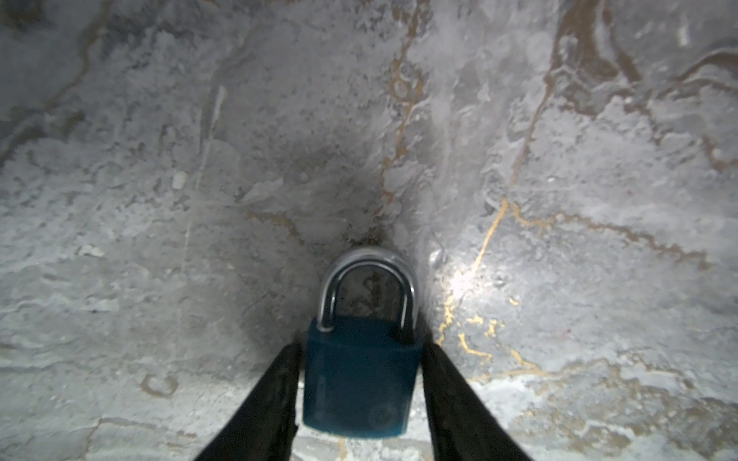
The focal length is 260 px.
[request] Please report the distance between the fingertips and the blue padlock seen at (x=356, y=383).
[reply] Approx. 13mm
